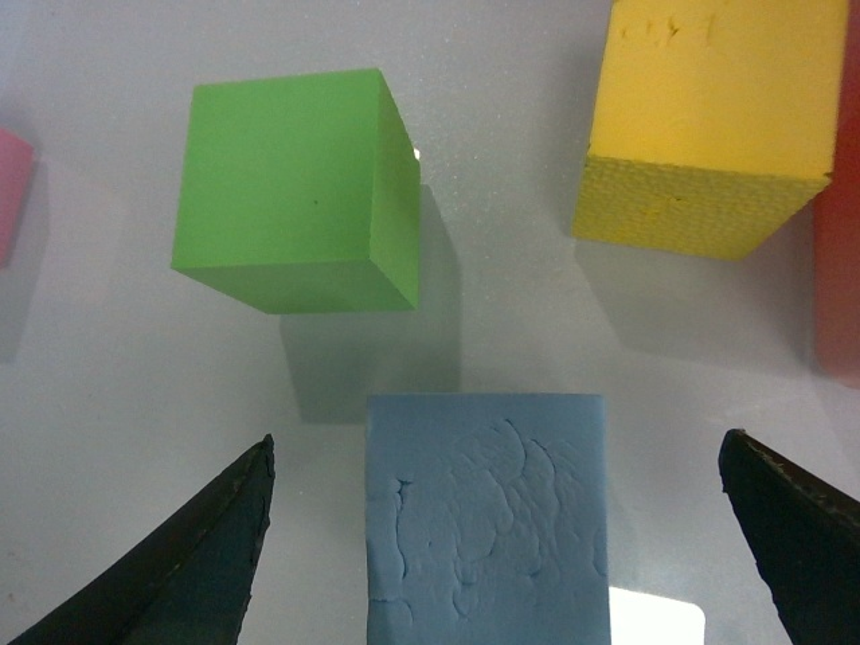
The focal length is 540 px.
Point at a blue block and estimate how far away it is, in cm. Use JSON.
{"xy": [485, 511], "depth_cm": 12.8}
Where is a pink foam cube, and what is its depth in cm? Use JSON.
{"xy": [16, 153], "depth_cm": 24.4}
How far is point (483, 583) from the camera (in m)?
0.125
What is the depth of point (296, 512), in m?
0.203
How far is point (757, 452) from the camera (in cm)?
9.0
